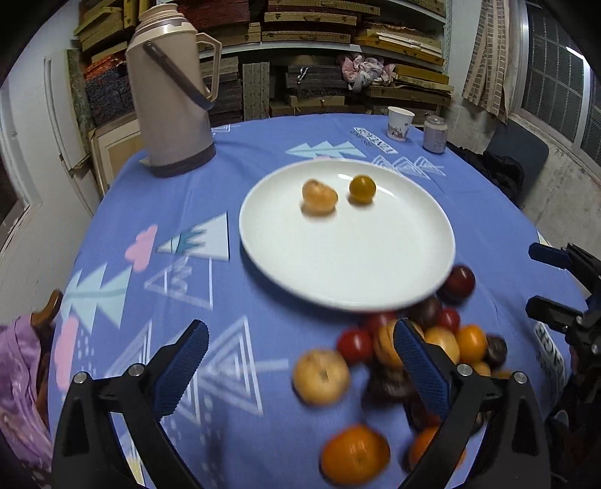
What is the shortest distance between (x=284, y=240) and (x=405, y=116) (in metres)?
0.482

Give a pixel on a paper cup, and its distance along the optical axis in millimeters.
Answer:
(400, 123), 484 millimeters

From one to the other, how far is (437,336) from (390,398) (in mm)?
61

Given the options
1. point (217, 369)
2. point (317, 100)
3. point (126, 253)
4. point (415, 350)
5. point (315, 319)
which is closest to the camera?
point (415, 350)

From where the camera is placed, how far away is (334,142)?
0.483 m

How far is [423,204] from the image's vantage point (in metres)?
0.289

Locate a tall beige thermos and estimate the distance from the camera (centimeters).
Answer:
[173, 94], 29.0 centimeters

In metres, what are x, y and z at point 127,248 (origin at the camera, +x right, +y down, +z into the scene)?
(-0.254, -0.012, 0.268)

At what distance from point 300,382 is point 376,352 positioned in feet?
0.200

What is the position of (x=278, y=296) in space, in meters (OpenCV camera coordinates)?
(-0.022, 0.040, 0.224)

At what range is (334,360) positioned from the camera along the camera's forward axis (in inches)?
6.12

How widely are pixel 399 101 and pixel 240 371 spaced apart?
167.9cm

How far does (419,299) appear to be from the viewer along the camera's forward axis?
18.0 centimetres

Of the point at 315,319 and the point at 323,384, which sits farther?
the point at 315,319

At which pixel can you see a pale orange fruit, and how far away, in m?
[319, 196], 0.273 m

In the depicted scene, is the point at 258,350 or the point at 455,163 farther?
the point at 455,163

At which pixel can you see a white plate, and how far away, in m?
(338, 271), 0.237 m

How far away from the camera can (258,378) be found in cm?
17.0

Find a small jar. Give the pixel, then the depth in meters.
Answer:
(435, 134), 0.447 meters

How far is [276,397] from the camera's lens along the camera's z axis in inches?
6.31

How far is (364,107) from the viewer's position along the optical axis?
4.184ft

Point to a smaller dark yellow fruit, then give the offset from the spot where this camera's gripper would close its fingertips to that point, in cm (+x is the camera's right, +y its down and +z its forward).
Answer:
[363, 189], offset (8.2, -12.3, 15.9)

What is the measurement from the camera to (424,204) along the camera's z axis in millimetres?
287
